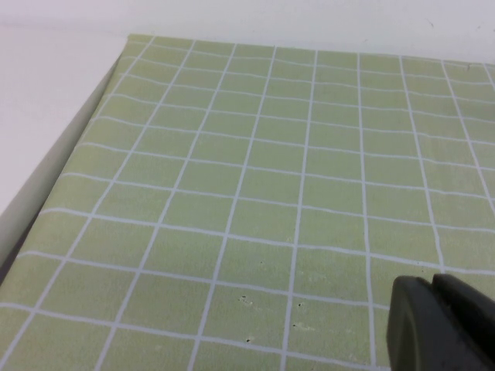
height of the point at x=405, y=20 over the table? Its height is 0.040 metres.
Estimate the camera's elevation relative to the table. The camera is at 0.256 metres.
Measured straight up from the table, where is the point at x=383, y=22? It's 0.036 metres up.
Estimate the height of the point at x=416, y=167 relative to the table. It's 0.000 metres up.
